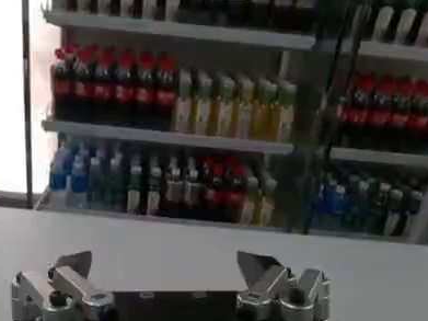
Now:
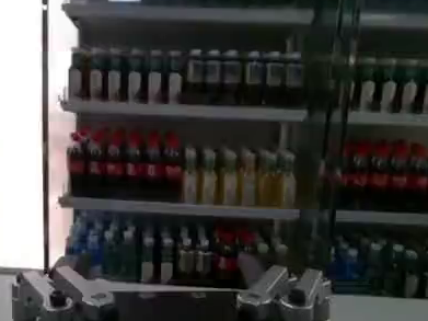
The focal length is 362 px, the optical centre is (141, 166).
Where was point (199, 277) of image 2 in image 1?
[187, 207]
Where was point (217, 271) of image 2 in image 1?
[205, 202]
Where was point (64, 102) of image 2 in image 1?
[47, 12]
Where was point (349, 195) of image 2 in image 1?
[346, 132]
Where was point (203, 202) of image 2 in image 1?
[194, 131]
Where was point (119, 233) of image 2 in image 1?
[106, 161]
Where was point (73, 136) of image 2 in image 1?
[58, 53]
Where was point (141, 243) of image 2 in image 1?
[128, 172]
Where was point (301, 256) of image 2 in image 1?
[291, 193]
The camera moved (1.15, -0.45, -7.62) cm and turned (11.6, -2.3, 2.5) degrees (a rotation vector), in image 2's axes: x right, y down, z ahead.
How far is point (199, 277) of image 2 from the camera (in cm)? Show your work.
Match in image 1: (187, 207)
Lens distortion: small
Corrected for the turn = (187, 207) rotated by (-11.6, 2.3, -2.5) degrees = (208, 282)
Parallax in x = 208 - 199 = 9 px, too small to triangulate
Depth ≈ 137.1 cm
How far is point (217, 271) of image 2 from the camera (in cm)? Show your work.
Match in image 1: (205, 202)
Lens distortion: small
Corrected for the turn = (205, 202) rotated by (-11.6, 2.3, -2.5) degrees = (226, 276)
Parallax in x = 226 - 217 = 9 px, too small to triangulate
Depth ≈ 136.2 cm
